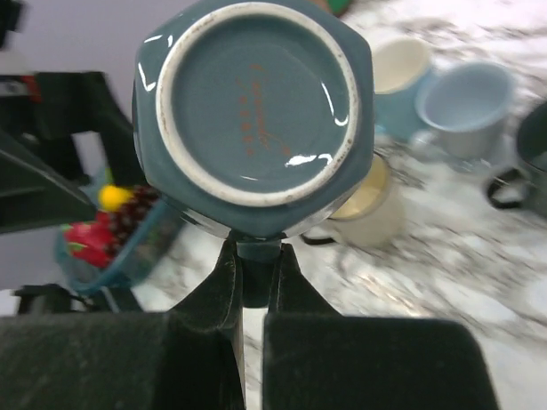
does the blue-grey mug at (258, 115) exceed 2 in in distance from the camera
yes
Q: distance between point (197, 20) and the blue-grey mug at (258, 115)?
1 in
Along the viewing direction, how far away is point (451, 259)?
14 in
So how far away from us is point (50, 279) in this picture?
30 in
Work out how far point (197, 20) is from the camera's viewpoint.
3 in
